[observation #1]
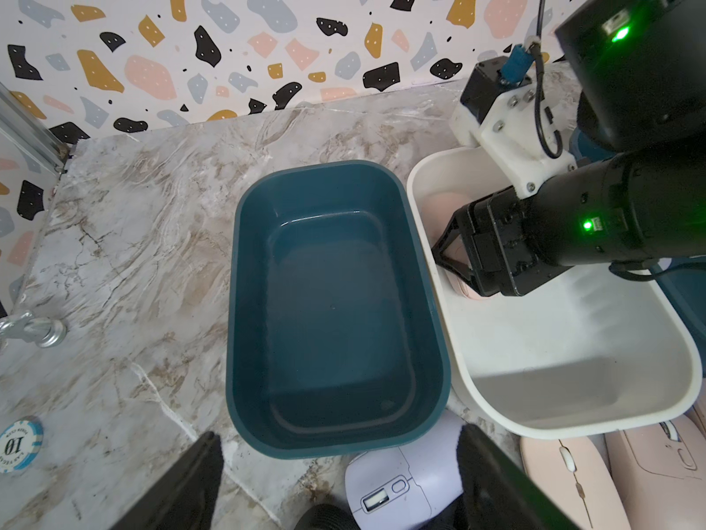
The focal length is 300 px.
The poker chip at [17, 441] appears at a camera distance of 24.6 cm.
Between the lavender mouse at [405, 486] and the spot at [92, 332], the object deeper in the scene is the spot at [92, 332].
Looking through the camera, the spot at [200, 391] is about 26.9 cm away.
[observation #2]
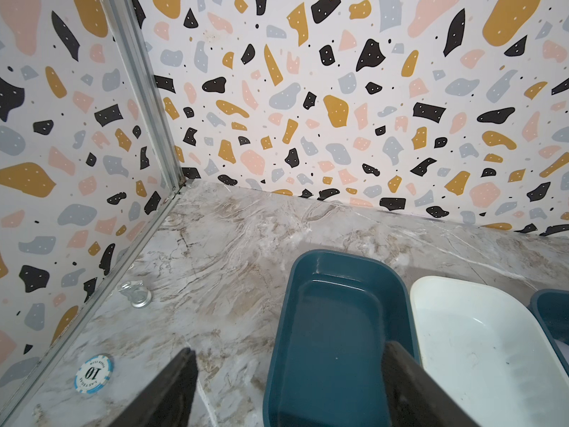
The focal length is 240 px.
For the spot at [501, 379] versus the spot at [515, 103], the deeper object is the spot at [515, 103].
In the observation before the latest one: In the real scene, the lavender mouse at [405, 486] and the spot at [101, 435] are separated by 27.3 cm, point to point.
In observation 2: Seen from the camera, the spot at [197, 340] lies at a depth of 33.2 cm.
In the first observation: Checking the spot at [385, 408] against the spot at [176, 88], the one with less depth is the spot at [385, 408].
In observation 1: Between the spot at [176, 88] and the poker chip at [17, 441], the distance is 42.8 cm.
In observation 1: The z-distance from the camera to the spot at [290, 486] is 23.5 cm.
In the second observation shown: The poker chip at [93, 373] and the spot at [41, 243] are 18.5 cm apart.
